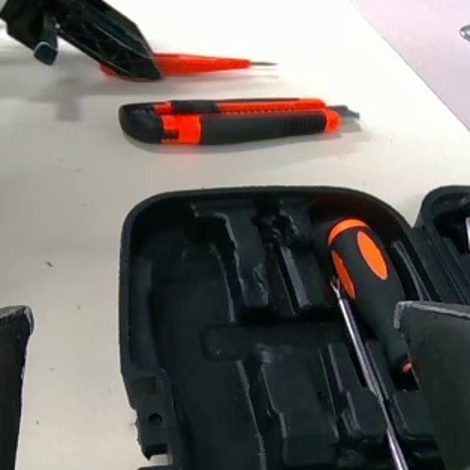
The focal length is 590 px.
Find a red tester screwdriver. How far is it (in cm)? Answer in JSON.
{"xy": [244, 118], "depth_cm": 35.6}
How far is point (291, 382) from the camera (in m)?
0.225
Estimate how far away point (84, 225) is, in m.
0.306
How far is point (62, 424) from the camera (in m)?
0.230
